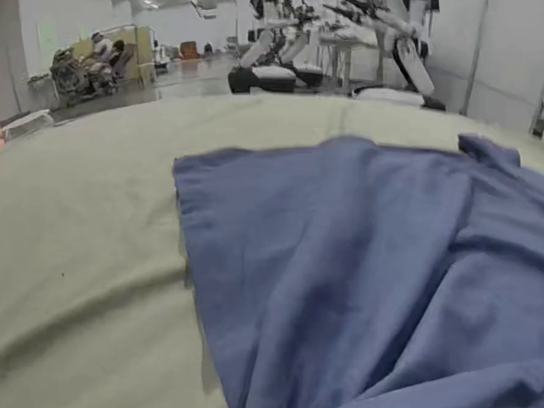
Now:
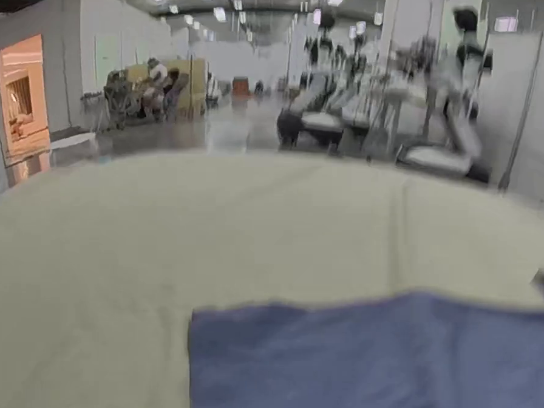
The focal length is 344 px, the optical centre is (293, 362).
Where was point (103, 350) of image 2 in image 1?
[82, 220]
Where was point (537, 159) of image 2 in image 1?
[492, 91]
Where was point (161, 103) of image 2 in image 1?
[109, 76]
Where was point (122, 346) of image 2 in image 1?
[97, 215]
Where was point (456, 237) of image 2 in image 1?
[392, 136]
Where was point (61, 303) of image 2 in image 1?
[43, 206]
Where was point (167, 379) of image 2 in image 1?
[136, 224]
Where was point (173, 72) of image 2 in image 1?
[119, 44]
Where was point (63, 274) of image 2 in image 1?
[42, 192]
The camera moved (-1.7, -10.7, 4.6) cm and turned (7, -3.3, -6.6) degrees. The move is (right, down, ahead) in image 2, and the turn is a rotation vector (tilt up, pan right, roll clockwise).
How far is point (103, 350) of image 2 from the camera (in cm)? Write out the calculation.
Match in image 1: (82, 220)
Lens distortion: too large to triangulate
Estimated depth ≈ 23.8 cm
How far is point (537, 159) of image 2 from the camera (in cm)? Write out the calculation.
Match in image 1: (492, 91)
Lens distortion: too large to triangulate
Estimated depth ≈ 225.1 cm
